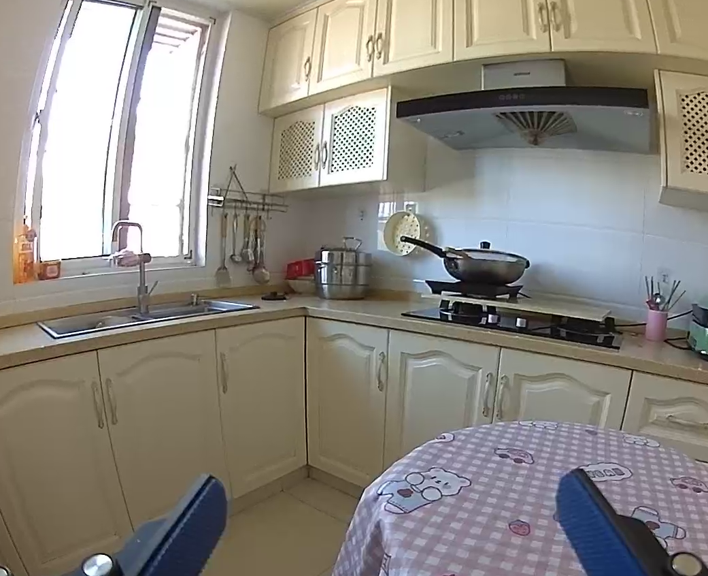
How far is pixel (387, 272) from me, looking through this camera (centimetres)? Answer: 211.0 centimetres.
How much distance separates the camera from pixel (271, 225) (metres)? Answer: 2.236 metres.
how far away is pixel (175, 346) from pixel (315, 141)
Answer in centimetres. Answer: 124.5 centimetres.
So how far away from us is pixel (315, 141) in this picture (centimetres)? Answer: 200.6 centimetres.
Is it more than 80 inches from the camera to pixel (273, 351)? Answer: No.
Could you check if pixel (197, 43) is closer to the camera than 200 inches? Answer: Yes.
